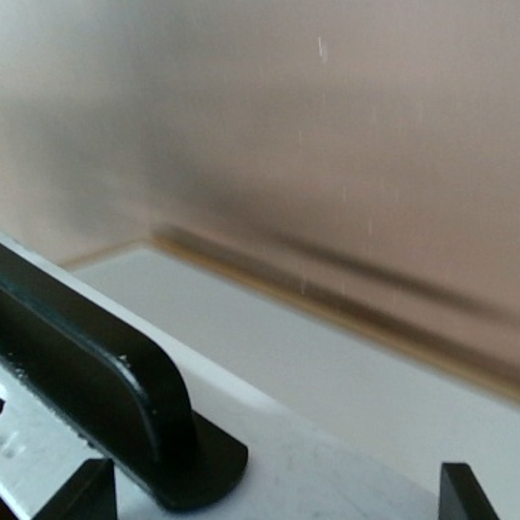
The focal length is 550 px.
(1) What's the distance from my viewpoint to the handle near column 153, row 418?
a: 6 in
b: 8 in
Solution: a
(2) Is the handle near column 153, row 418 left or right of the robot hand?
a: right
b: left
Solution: b
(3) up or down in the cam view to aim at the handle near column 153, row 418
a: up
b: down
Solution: a
